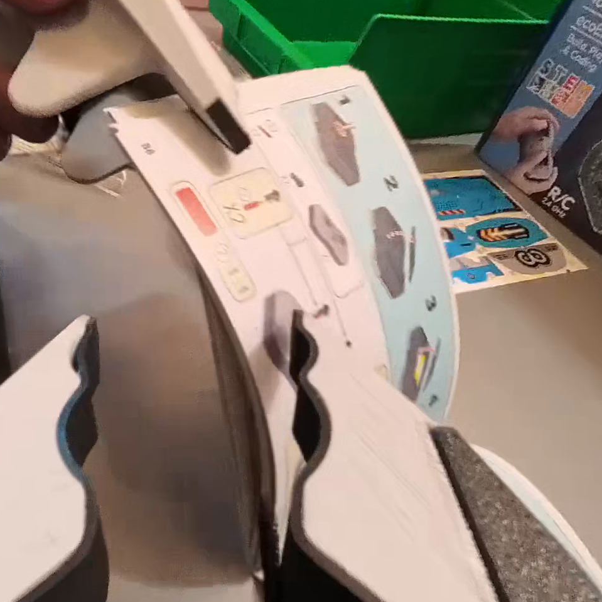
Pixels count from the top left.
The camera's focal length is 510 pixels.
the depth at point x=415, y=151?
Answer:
508mm
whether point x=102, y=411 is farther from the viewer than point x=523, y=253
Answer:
No
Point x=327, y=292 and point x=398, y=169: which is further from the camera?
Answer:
Point x=398, y=169
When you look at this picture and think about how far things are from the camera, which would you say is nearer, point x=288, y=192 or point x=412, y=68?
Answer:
Point x=288, y=192
